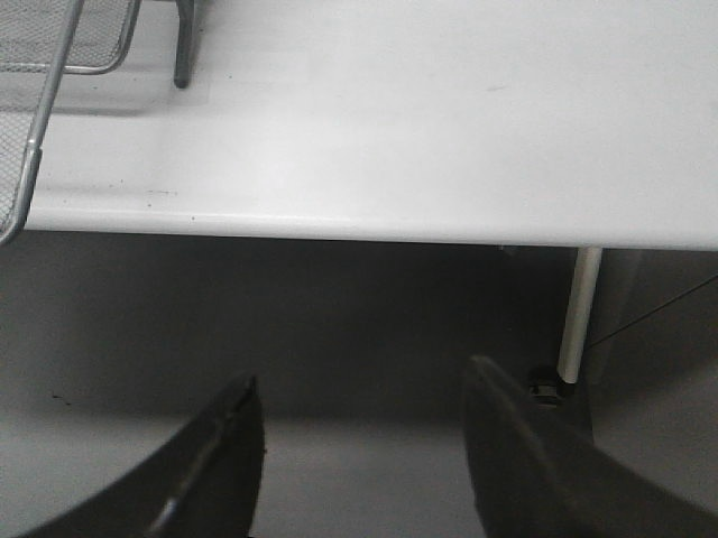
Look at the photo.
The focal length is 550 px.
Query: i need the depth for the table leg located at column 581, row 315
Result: 0.958 meters or so.
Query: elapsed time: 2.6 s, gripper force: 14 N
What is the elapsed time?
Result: The elapsed time is 2.6 s.
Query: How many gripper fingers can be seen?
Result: Two gripper fingers can be seen.
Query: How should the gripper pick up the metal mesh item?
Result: Grip it by its thick wire rim rather than the fine mesh, and lift it gently so it doesn't scrape the surface.
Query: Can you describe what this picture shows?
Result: A gripper's two dark, blurry fingers point toward a white tabletop with a metal mesh item at its left edge, and a grey floor lies below.
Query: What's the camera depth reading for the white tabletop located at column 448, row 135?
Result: Looks like 0.419 meters.
